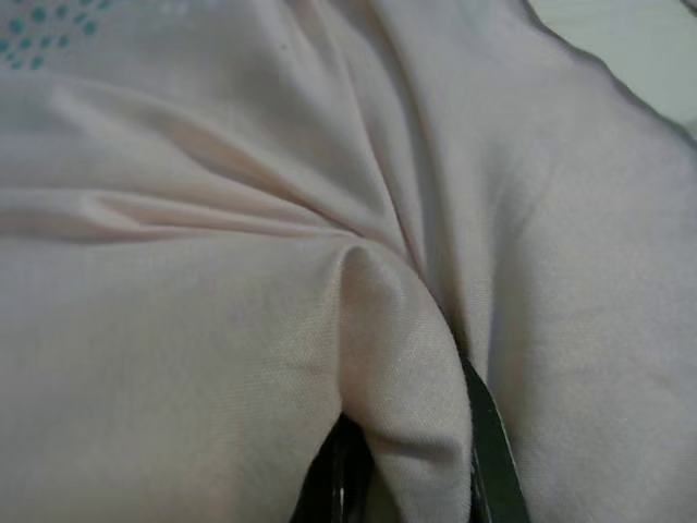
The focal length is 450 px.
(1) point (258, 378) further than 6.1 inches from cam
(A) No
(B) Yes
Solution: A
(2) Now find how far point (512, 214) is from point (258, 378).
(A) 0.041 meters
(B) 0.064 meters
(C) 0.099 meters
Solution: B
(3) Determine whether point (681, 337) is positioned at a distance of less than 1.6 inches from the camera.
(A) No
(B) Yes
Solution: A
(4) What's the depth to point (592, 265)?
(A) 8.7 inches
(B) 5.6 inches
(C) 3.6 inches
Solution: C
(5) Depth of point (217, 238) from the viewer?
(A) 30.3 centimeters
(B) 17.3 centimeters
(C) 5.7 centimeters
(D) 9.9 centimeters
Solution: D
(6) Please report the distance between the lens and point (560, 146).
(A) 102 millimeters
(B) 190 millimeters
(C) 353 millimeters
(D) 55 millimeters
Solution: A
